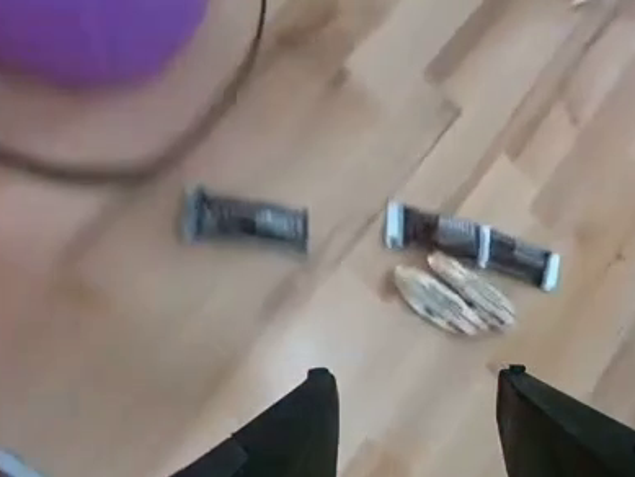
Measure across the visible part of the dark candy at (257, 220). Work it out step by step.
Real size ≈ 7.9 cm
Endpoints: (181, 212), (308, 226)
Size in the image = √((308 − 181)² + (226 − 212)²) = 128 px
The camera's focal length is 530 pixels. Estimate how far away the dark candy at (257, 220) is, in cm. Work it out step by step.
Depth = focal length × real size / size in the image = 530 × 7.9 / 128 = 32.7 cm
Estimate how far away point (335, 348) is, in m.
0.354
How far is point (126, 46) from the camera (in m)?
0.267
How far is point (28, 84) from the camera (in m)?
0.305
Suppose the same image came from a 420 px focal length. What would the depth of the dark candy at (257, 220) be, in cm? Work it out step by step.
Depth = focal length × real size / size in the image = 420 × 7.9 / 128 = 25.9 cm
